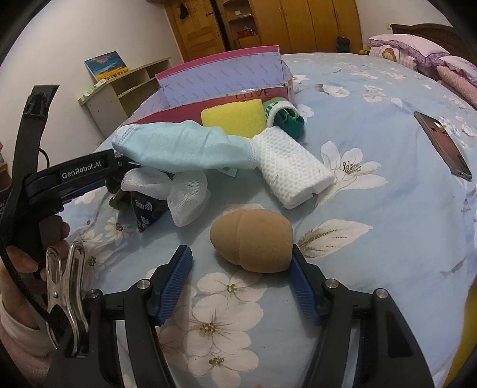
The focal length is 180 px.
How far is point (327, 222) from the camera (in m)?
0.119
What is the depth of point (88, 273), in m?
0.124
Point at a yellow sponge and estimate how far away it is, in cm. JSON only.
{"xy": [244, 119], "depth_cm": 17.8}
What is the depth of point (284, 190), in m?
0.135
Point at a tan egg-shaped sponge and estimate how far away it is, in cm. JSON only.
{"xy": [255, 239], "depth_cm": 9.7}
